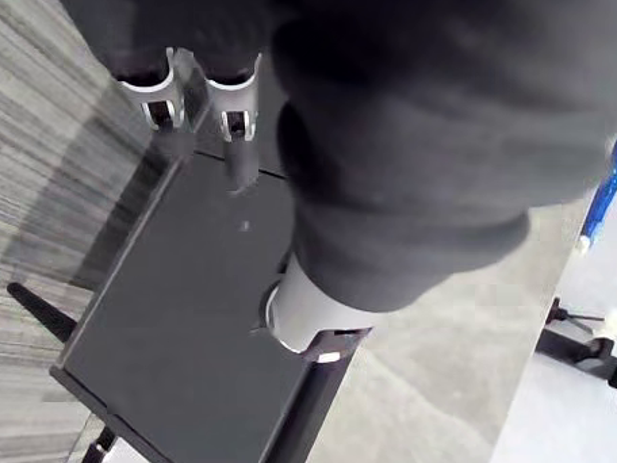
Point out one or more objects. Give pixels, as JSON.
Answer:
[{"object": "toothpaste tube", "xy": [608, 175]}]

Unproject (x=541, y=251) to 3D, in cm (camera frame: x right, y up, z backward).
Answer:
(22.4, -1.9, -40.4)

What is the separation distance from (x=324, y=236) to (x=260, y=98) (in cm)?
57.0

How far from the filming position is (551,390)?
2.475ft

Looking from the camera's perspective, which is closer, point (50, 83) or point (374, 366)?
point (374, 366)

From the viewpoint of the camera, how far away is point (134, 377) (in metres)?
0.50

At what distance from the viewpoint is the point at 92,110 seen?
723 mm

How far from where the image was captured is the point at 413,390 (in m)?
0.40

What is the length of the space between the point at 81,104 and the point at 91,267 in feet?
1.07

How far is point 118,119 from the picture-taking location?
0.77 metres

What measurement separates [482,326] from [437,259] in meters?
0.37

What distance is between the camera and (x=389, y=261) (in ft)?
0.23

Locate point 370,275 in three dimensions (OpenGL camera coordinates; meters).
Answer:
(0.011, -0.008, -0.075)

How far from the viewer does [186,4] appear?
0.07 meters

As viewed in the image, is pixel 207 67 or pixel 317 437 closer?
pixel 207 67

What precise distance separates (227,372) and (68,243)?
1.635 feet

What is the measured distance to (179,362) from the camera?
1.602 feet

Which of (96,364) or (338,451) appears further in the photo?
(96,364)
